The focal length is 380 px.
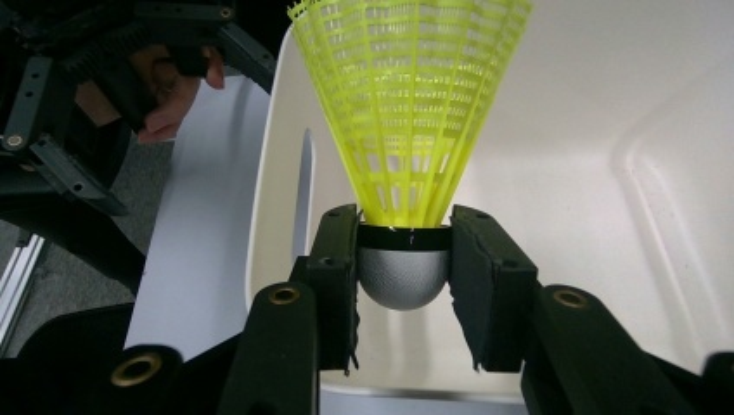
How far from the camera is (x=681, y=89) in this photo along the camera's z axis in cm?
23.9

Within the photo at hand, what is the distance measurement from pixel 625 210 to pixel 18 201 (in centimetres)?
43.9

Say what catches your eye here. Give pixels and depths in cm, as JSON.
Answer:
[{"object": "yellow shuttlecock", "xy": [407, 113], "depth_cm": 8.0}]

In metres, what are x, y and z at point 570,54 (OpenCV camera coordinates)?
(0.124, -0.093, 0.227)

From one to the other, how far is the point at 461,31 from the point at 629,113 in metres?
0.254

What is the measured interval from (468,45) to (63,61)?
197 mm

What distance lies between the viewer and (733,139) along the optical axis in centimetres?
22.4

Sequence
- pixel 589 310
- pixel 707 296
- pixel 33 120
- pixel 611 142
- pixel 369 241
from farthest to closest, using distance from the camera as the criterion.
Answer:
pixel 611 142 > pixel 707 296 > pixel 33 120 > pixel 369 241 > pixel 589 310

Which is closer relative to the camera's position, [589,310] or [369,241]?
[589,310]

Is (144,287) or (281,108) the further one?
(144,287)

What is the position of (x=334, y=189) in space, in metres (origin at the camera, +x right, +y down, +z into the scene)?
(-0.019, -0.011, 0.226)

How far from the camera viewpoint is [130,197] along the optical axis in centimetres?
114.2

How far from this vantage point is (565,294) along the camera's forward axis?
6.8 centimetres

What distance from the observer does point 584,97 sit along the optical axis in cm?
25.5

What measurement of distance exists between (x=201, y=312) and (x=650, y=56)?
340 millimetres

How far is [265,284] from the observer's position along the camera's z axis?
0.132 m

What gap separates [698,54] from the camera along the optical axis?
0.220 metres

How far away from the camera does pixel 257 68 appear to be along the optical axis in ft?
0.642
